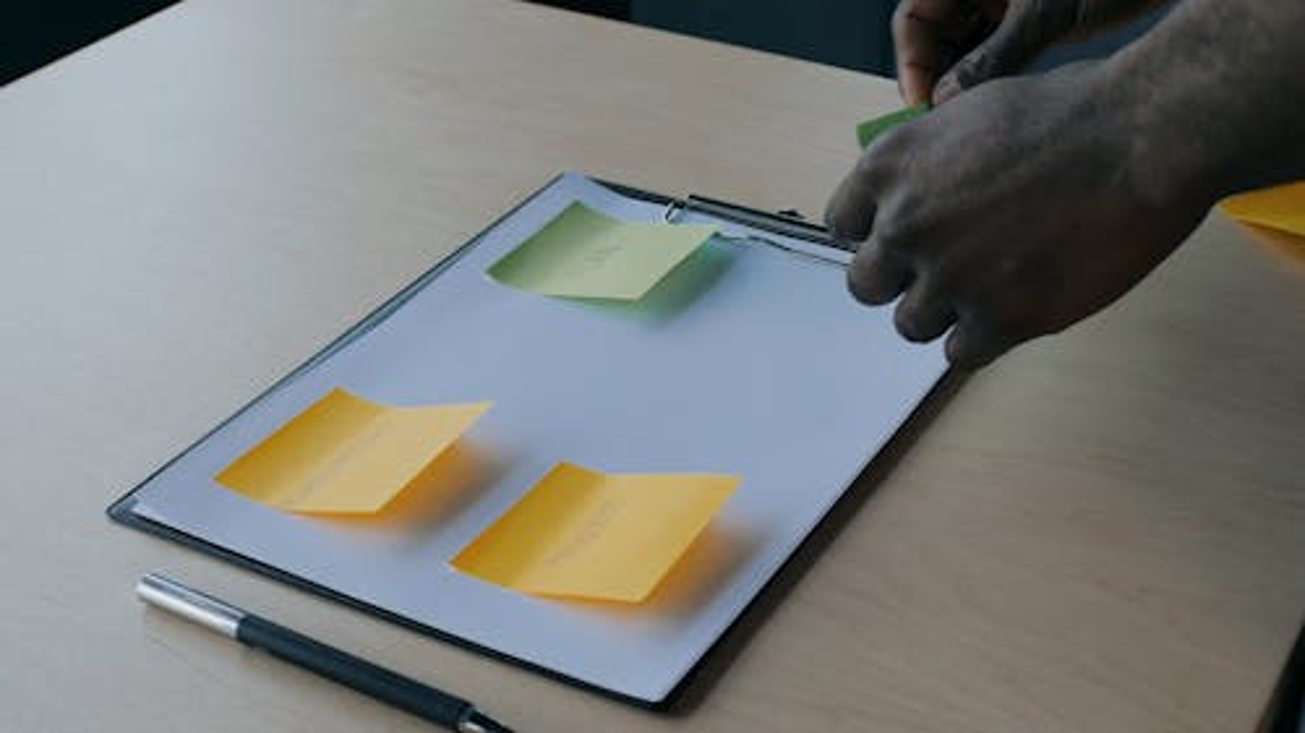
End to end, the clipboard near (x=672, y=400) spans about thirteen inches.
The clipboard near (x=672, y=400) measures eight inches across.
